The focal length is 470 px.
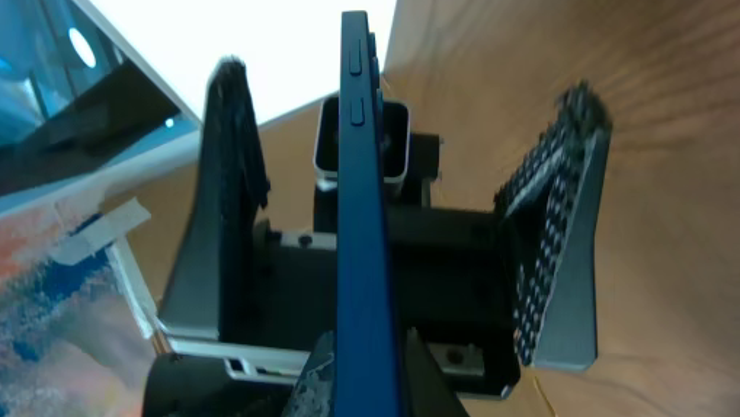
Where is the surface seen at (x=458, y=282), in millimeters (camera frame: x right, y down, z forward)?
(32, 27, 175)

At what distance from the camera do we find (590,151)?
111 millimetres

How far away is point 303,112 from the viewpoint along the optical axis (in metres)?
0.899

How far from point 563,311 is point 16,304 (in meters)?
0.975

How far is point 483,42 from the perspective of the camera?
1.641 feet

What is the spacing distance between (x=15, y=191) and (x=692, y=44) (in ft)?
3.319

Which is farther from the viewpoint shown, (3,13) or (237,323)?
(3,13)

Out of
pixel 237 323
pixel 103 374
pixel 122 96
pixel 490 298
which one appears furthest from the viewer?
pixel 103 374

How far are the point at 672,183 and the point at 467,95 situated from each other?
1.002 feet

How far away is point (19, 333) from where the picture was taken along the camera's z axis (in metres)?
0.810

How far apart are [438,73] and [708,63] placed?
0.417 m

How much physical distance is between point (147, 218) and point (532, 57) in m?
0.718

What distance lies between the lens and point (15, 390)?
0.799 m

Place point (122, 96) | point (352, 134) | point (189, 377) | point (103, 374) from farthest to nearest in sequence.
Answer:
point (103, 374) > point (122, 96) > point (189, 377) > point (352, 134)

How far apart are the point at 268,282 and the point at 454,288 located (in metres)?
0.067

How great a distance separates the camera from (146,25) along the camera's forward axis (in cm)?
51.1

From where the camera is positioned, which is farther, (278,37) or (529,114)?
(278,37)

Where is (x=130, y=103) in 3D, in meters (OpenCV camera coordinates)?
(-0.370, -0.161, 0.709)

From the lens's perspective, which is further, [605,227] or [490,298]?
[605,227]

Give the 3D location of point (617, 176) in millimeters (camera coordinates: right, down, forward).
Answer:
(203, -26, 391)

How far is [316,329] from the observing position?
0.151 meters

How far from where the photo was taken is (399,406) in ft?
0.219

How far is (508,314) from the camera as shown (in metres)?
0.167
